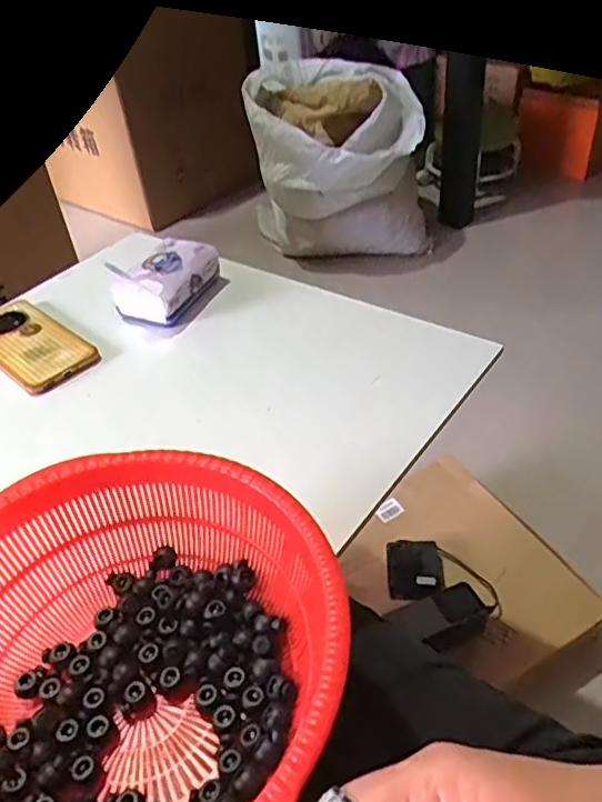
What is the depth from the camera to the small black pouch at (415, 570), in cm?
90.1
